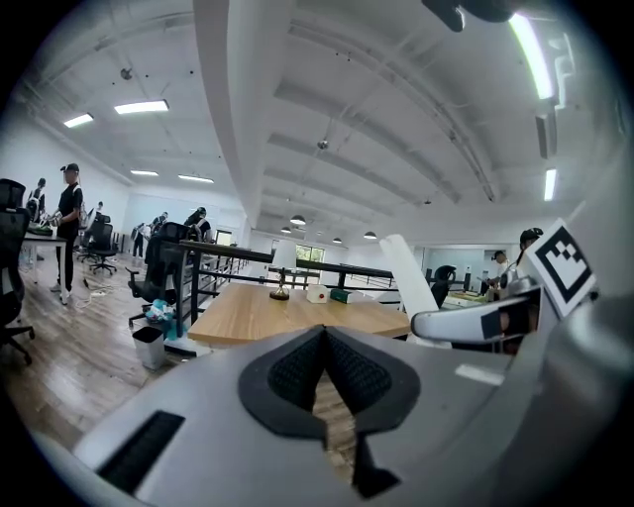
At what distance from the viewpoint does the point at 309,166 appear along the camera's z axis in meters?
3.928

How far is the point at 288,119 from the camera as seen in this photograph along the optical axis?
2.414 metres

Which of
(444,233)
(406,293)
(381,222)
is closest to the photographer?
(406,293)

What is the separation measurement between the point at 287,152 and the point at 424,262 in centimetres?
643.1

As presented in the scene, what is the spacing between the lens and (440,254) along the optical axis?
4.977 metres

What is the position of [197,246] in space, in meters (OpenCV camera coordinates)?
(-1.019, -0.058, 1.060)

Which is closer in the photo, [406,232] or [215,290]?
[215,290]

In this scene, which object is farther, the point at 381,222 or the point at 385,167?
the point at 381,222

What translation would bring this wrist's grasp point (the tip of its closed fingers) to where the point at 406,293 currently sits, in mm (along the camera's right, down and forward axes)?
(91, -8, 41)

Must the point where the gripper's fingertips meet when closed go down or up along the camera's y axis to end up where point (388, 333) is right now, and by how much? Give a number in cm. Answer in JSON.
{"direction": "down", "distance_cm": 34.0}

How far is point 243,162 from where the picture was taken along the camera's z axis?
1941mm

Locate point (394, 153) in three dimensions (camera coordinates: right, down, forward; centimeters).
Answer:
(157.8, -205.9, 257.4)

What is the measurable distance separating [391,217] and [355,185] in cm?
221.1

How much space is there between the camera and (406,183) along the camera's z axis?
3.812m

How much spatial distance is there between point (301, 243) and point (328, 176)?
296.4cm

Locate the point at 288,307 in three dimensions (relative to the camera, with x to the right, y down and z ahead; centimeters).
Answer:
(-16.8, 30.7, 80.3)

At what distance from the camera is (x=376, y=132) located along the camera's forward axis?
230.8 centimetres

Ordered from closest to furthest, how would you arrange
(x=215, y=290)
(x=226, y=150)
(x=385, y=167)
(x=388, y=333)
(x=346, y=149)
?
1. (x=388, y=333)
2. (x=226, y=150)
3. (x=215, y=290)
4. (x=346, y=149)
5. (x=385, y=167)

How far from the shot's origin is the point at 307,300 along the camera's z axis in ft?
3.249

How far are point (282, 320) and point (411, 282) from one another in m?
0.602

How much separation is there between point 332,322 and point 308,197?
17.807 ft

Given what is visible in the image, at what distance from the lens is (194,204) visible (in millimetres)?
4523

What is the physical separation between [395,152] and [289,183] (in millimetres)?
3406

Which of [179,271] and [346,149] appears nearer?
[179,271]

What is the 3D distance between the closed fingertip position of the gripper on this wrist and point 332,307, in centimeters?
86.3

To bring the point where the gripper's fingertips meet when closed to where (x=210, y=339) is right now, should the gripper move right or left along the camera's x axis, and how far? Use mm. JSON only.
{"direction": "left", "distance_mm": 345}

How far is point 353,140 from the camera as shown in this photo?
2749 millimetres
